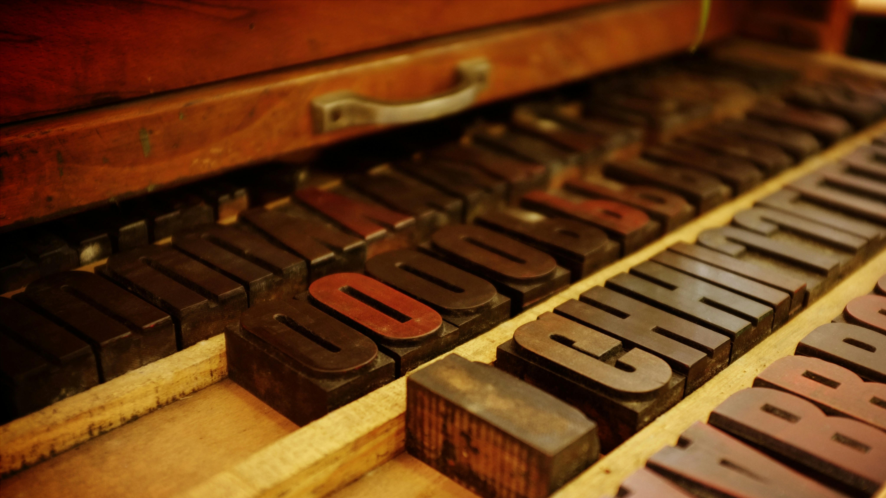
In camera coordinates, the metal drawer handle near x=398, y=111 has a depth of 53.2 centimeters.
